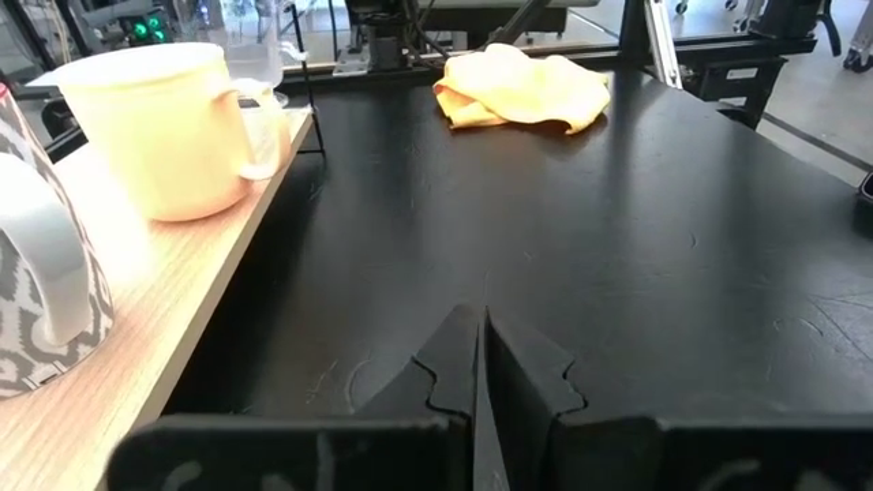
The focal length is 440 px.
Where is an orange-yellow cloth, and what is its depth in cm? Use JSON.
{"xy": [525, 85], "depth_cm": 48.3}
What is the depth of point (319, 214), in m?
0.35
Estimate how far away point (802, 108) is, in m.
2.44
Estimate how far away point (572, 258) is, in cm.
28.4
